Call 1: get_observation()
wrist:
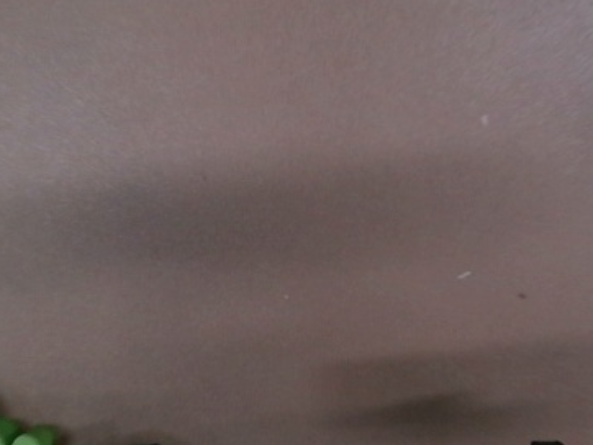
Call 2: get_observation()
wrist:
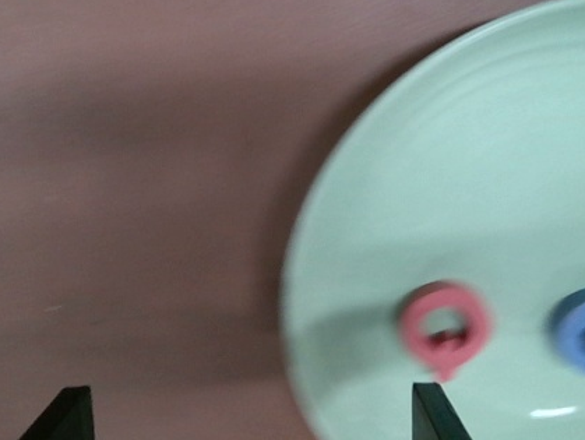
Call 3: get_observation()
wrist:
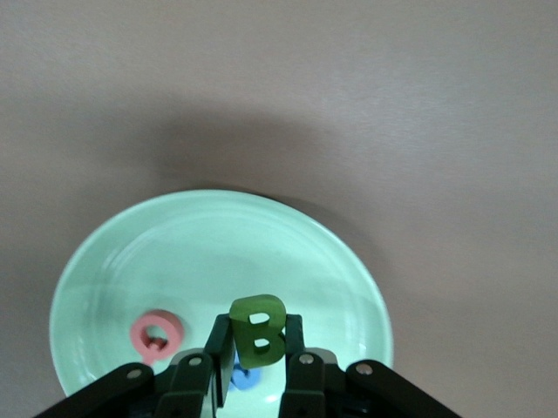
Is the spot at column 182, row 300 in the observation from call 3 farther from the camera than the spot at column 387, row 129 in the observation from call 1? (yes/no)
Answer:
Yes
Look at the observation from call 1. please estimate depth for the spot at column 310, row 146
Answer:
184 mm
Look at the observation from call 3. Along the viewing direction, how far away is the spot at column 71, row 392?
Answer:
203 mm
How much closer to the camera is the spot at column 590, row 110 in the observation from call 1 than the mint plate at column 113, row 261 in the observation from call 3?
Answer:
33 mm
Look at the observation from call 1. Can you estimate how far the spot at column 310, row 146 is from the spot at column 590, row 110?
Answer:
79 mm
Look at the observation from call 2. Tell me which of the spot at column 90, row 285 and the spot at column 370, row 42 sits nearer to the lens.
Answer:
The spot at column 370, row 42
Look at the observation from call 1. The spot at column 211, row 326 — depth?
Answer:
200 mm
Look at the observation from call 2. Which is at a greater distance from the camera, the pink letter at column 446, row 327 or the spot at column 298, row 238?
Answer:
The pink letter at column 446, row 327
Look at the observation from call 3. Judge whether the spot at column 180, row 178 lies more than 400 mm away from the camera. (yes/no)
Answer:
No
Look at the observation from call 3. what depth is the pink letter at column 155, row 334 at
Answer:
217 mm
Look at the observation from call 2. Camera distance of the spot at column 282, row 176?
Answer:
193 mm
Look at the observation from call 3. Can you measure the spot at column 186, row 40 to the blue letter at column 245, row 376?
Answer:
205 mm
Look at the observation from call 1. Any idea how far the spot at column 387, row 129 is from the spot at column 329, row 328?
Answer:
62 mm
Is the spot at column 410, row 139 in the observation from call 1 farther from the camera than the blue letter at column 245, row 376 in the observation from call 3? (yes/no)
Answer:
No
